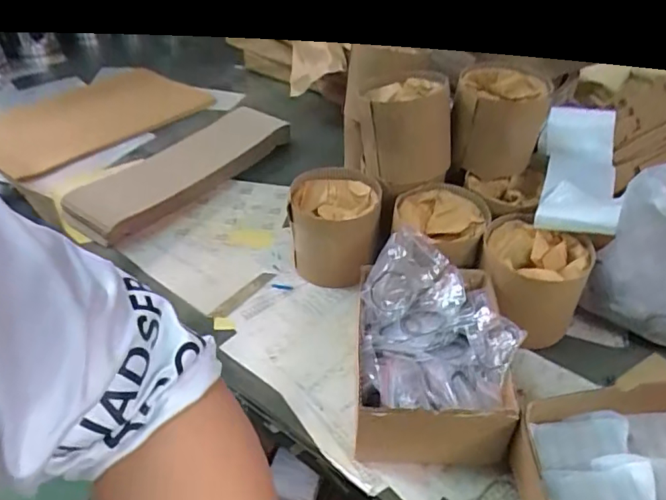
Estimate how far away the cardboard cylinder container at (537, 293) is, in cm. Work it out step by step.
Endpoints: (529, 214), (529, 349)
Physical size ≈ 16.0 cm
Size in the image = 349 - 214 = 135 px
Focal length ≈ 530 px
Distance = focal length × physical size / size in the image = 530 × 16.0 / 135 = 62.8 cm
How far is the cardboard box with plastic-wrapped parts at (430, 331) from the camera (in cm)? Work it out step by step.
Endpoints: (408, 227), (408, 463)
Physical size ≈ 25.0 cm
Size in the image = 463 - 227 = 236 px
Distance = focal length × physical size / size in the image = 530 × 25.0 / 236 = 56.1 cm
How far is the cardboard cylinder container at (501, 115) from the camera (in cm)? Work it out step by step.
Endpoints: (494, 64), (494, 179)
Physical size ≈ 15.9 cm
Size in the image = 179 - 64 = 115 px
Distance = focal length × physical size / size in the image = 530 × 15.9 / 115 = 73.3 cm
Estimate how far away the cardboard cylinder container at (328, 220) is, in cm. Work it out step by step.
Endpoints: (334, 167), (334, 288)
Physical size ≈ 16.7 cm
Size in the image = 288 - 167 = 121 px
Distance = focal length × physical size / size in the image = 530 × 16.7 / 121 = 73.1 cm
